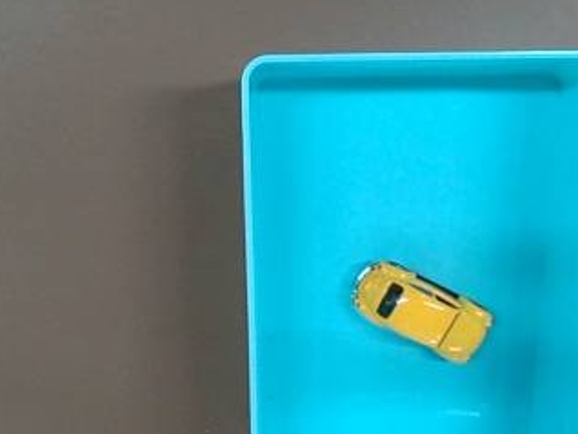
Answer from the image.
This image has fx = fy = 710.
Please give distance of the spot at <553, 344> from the bin at <446, 62>. -> Approx. 24.0cm.
Please give distance of the car at <420, 313> from the spot at <362, 91>. -> Approx. 16.6cm.
Please give distance of the spot at <239, 400> from the spot at <233, 200>. -> Approx. 16.0cm.
